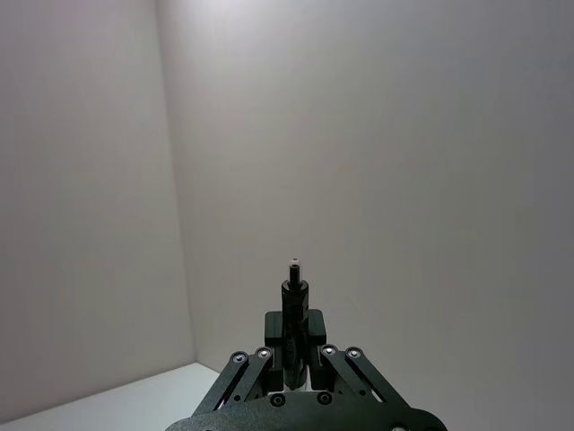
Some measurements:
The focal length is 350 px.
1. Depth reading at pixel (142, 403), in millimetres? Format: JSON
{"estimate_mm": 649}
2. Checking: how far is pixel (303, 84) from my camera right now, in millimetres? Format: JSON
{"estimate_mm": 514}
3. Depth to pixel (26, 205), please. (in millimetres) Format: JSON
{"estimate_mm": 684}
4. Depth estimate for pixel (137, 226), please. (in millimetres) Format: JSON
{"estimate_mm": 814}
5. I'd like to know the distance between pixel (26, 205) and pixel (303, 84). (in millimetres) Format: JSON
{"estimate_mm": 584}
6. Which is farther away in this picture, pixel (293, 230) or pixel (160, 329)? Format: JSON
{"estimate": "pixel (160, 329)"}
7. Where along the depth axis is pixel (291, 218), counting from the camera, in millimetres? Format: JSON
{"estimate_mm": 562}
